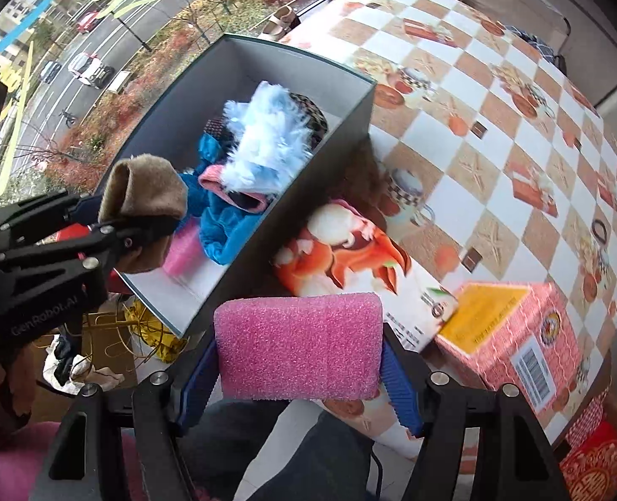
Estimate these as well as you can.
The camera is separated from the surface at [212, 244] by 25 cm.
Relative to the camera, the surface at [171, 159] sits at a depth of 30 cm.
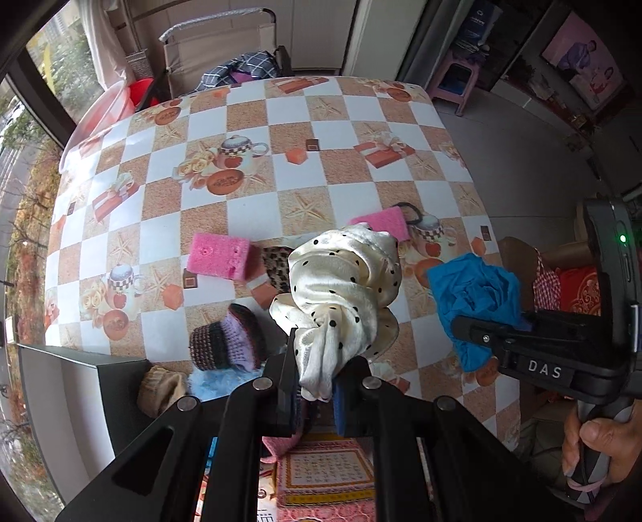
The camera is separated from the surface at [159, 385] by 20 cm.
Relative to the camera, the surface at [362, 415] sits at a depth of 7 cm.
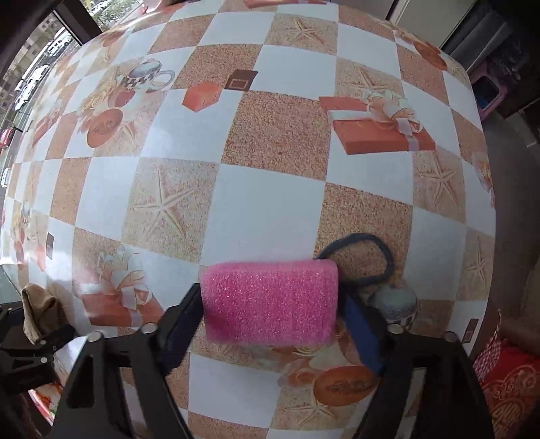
The camera is separated from the surface at [256, 236] by 12 cm.
Relative to the camera, the surface at [387, 162] sits at a depth of 12 cm.
